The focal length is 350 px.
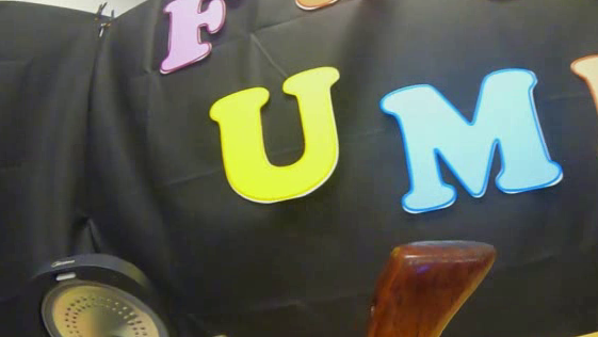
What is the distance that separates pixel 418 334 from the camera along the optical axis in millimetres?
83

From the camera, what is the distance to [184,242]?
2.898ft

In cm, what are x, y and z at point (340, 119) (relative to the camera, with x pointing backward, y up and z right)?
(-79.7, 13.0, 9.4)

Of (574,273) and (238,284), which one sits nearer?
(574,273)

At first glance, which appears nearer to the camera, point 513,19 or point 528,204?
point 528,204

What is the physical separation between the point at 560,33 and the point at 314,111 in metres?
0.701

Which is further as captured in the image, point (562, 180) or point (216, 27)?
point (216, 27)

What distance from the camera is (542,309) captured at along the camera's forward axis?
57.9 cm

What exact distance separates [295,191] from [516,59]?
655mm

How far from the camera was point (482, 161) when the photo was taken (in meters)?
0.677

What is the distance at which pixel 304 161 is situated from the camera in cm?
78.9

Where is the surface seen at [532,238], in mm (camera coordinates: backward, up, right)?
(-615, -169, 512)

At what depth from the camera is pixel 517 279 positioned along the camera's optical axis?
0.613 m

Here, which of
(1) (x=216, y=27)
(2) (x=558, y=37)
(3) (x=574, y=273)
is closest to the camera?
(3) (x=574, y=273)

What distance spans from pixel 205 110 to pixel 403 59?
54.3 cm

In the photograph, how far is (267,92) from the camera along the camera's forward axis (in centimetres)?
85.8

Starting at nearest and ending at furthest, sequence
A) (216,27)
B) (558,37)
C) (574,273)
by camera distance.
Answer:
(574,273) < (558,37) < (216,27)

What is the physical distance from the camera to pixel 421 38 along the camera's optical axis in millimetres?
767

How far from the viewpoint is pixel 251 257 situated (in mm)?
820

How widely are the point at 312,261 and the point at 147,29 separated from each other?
1111 mm

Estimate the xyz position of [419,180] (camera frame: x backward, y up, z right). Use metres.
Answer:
(-0.720, -0.029, 0.264)

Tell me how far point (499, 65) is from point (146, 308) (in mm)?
899
